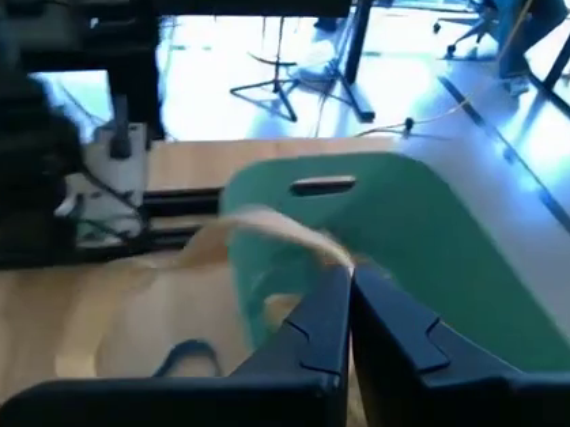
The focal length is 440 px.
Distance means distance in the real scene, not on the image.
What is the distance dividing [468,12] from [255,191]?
3.50m

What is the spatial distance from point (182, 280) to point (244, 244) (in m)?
0.08

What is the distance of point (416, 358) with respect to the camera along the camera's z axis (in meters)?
0.06

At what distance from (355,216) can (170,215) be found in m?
0.18

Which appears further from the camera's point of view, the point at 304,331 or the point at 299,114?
the point at 299,114

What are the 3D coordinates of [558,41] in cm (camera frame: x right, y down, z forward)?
(187.1, -117.8, 287.5)

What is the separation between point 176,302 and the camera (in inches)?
15.38

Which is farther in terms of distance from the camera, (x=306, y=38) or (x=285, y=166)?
(x=306, y=38)

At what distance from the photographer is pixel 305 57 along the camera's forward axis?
8.747 feet

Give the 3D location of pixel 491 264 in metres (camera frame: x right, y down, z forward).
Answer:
(0.151, 0.037, 0.313)

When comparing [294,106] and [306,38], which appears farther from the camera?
[306,38]

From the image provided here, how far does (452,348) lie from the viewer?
64 mm

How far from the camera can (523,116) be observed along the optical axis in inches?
100.02

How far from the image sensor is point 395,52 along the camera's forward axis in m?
3.03

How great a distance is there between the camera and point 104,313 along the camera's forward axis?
378mm

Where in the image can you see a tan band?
(282, 235)

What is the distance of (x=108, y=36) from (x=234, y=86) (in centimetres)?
188.9

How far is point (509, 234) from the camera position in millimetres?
1788
